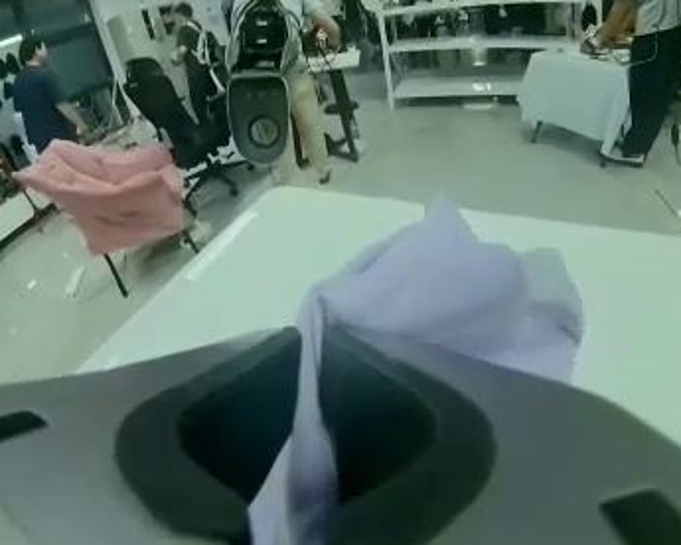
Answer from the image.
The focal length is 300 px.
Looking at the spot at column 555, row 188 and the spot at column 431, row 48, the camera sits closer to the spot at column 555, row 188.
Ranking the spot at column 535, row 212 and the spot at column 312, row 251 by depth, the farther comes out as the spot at column 535, row 212.
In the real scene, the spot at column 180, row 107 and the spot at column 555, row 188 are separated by 7.7 feet, point to point.
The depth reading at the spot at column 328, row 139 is 7.4 feet.
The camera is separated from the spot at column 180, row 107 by 4.8 feet.
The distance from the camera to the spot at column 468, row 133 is 7.0 feet.
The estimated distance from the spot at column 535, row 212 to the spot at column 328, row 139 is 5.3 feet.
